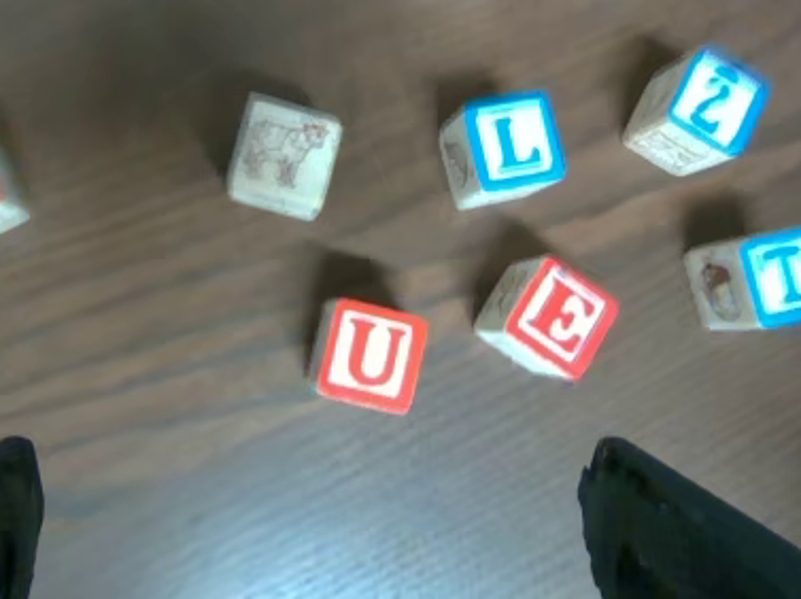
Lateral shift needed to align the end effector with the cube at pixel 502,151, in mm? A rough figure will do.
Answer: 65 millimetres right
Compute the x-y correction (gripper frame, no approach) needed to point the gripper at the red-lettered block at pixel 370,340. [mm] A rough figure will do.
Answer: 20 millimetres right, then 53 millimetres down
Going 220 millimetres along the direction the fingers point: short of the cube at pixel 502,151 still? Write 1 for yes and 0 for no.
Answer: 0
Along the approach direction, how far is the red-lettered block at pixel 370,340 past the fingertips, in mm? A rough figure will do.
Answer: Approx. 109 millimetres
